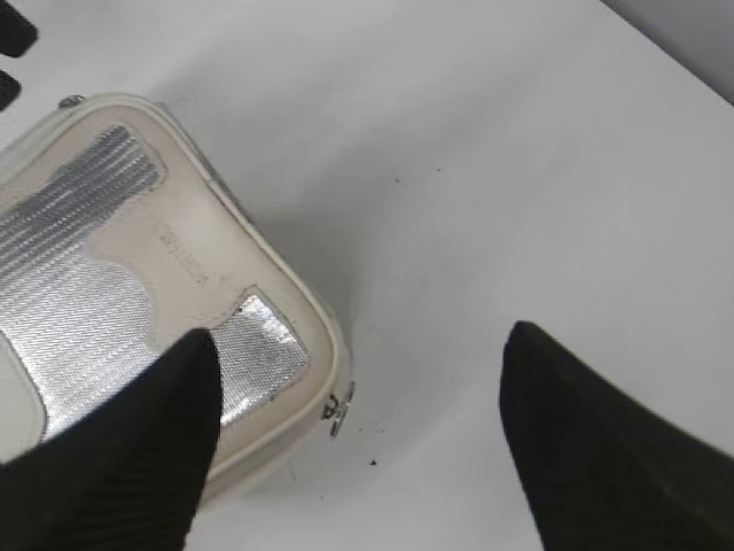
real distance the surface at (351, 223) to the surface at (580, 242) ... 15.1 centimeters.
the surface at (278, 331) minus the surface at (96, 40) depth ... -19.9 centimeters.
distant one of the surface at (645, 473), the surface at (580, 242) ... The surface at (580, 242).
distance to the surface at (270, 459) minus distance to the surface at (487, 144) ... -16.3 centimeters.
